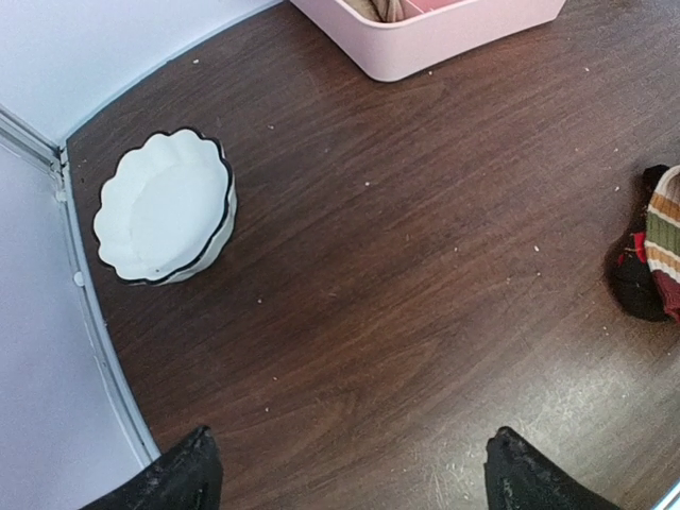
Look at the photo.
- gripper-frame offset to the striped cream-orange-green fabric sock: right: 290 mm, up: 3 mm, forward: 172 mm
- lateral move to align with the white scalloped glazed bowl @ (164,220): left: 170 mm
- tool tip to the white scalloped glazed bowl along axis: 218 mm
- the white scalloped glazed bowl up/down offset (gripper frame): up: 4 mm
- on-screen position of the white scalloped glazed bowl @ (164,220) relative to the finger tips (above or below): above
